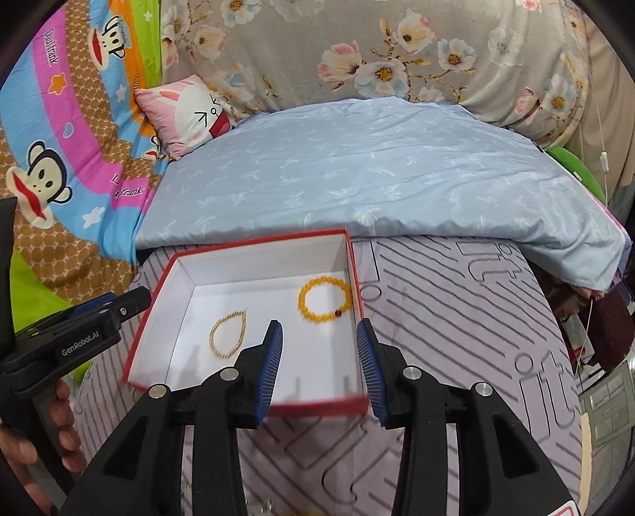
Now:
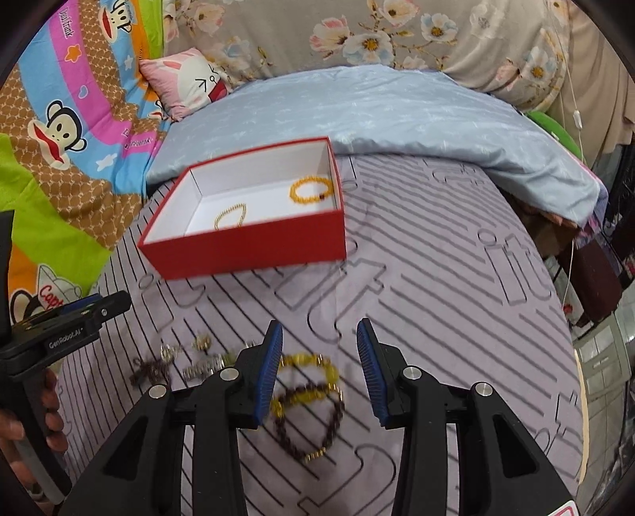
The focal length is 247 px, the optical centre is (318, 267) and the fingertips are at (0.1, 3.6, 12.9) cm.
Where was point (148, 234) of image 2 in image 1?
[131, 367]
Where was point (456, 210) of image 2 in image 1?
[494, 327]
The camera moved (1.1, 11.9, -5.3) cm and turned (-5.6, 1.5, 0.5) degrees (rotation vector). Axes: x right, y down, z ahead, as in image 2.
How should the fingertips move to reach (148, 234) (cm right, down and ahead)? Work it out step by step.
Match in image 1: (131, 367)
Lens distortion: too large to triangulate
Estimated depth ≈ 24.0 cm
Right of the camera ≈ -20.3 cm
Down from the camera ≈ -3.9 cm
Offset = (right, down, depth) − fingertips = (-20.3, -3.9, 24.0) − (0.1, 3.6, 12.9) = (-20.4, -7.5, 11.1) cm
Between the fingers? no
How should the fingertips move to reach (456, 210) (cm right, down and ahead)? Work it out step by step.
Match in image 1: (494, 327)
Lens distortion: too large to triangulate
Estimated depth ≈ 28.4 cm
Right of the camera ≈ 18.2 cm
Down from the camera ≈ -7.6 cm
Offset = (right, down, depth) − fingertips = (18.2, -7.6, 28.4) − (0.1, 3.6, 12.9) = (18.1, -11.2, 15.5) cm
Between the fingers? no
